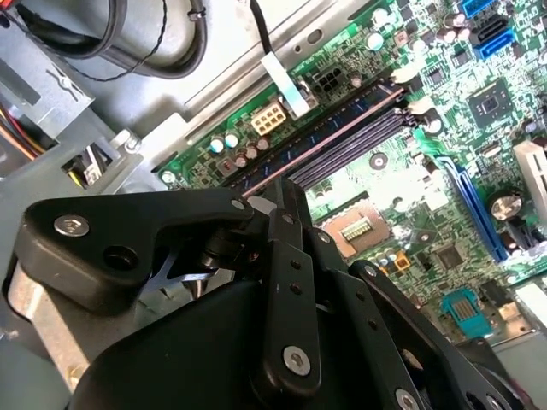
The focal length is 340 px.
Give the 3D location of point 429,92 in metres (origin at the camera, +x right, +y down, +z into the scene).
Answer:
(0.092, -0.066, 0.198)

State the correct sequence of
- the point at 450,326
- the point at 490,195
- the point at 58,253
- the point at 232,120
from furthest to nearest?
the point at 450,326 → the point at 490,195 → the point at 232,120 → the point at 58,253

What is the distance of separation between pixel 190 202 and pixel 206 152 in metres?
0.121

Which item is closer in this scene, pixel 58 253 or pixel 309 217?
pixel 58 253

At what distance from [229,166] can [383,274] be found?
125 millimetres

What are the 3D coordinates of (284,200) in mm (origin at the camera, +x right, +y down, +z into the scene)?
(5, -2, 138)

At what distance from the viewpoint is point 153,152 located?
0.221m

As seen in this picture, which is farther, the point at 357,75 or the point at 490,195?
the point at 490,195

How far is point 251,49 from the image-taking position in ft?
0.652

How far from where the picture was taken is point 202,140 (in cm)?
21.2

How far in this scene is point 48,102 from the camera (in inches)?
6.22

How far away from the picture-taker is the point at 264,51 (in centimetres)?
18.0

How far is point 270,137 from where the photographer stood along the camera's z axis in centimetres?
20.7

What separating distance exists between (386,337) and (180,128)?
0.178 m

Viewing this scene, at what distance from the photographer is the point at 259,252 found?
106 millimetres

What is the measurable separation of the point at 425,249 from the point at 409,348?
0.178 meters

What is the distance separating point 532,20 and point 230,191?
189mm

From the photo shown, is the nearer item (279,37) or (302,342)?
(302,342)

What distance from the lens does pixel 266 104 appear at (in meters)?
0.200

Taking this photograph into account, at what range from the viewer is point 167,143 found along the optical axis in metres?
0.220

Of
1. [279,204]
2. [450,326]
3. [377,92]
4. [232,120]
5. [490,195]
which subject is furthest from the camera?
[450,326]

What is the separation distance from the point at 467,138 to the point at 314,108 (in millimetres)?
101

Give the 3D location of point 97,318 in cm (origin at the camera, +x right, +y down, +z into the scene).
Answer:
(-3.5, 2.2, 6.6)
